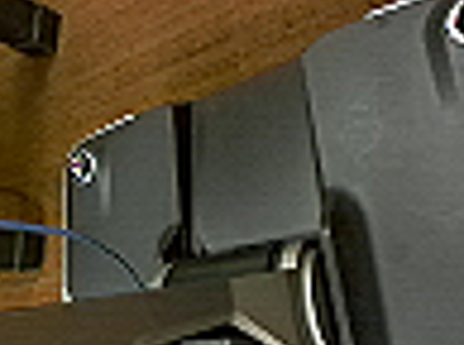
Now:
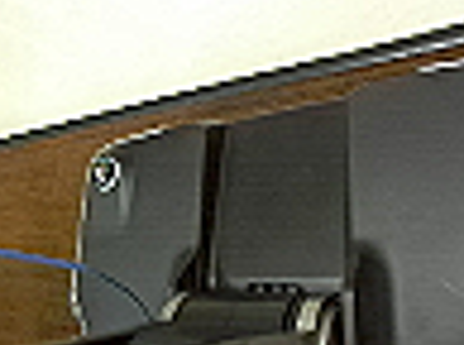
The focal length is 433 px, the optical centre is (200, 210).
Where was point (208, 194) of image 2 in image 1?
[182, 170]
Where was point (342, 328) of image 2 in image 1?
[324, 269]
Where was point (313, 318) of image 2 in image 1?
[294, 259]
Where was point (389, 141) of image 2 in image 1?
[345, 87]
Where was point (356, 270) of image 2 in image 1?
[331, 212]
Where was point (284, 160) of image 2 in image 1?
[251, 126]
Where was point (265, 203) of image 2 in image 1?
[238, 170]
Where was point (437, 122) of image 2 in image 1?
[386, 61]
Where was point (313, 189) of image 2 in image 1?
[281, 148]
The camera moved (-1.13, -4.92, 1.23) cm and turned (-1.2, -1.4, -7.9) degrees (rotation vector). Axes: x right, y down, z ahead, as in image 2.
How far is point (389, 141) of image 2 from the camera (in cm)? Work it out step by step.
In image 1: (345, 87)
Lens distortion: small
Without the rotation = (345, 87) rotated by (1.2, 1.4, 7.9) degrees = (374, 98)
Disparity in y = 98 - 141 = -43 px
Pixels from centre = 98 - 210 = -112 px
Depth = (focal length × move down - pixels from centre × move ahead) / disparity = (433 × (-4.92) - (-112) × 1.23) / (-43) = (-2130.36 - (-137.76)) / (-43) = -1992.6 / (-43) = 46.3 cm
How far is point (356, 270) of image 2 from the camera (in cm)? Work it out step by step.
In image 1: (331, 212)
Lens distortion: small
Without the rotation = (331, 212) rotated by (1.2, 1.4, 7.9) degrees = (342, 222)
Disparity in y = 222 - 270 = -48 px
Pixels from centre = 222 - 210 = 12 px
Depth = (focal length × move down - pixels from centre × move ahead) / disparity = (433 × (-4.92) - 12 × 1.23) / (-48) = (-2130.36 - 14.76) / (-48) = -2145.12 / (-48) = 44.7 cm
